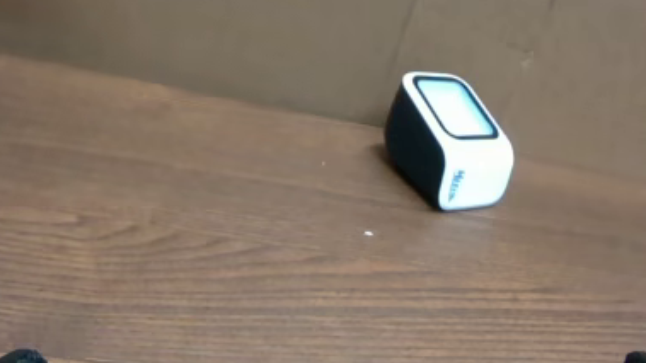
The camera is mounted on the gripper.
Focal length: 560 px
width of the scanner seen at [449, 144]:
14 cm
